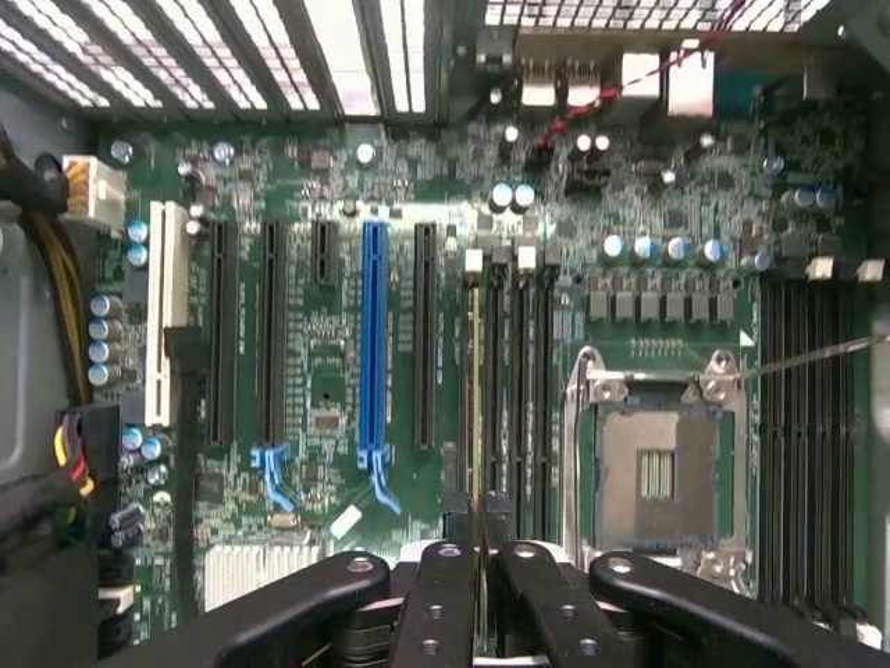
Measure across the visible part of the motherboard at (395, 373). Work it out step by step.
True size ≈ 26.9 cm
Edges: (95, 383), (759, 361)
Size in the image = √((759 - 95)² + (383 - 361)²) = 664 px
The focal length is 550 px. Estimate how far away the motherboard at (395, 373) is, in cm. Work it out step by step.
Distance = focal length · true size / size in the image = 550 · 26.9 / 664 = 22.3 cm
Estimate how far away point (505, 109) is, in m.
0.224
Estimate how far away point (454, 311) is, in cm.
22.4
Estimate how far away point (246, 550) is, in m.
0.216
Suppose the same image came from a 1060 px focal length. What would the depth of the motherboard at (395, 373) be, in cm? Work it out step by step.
Distance = focal length · true size / size in the image = 1060 · 26.9 / 664 = 42.9 cm
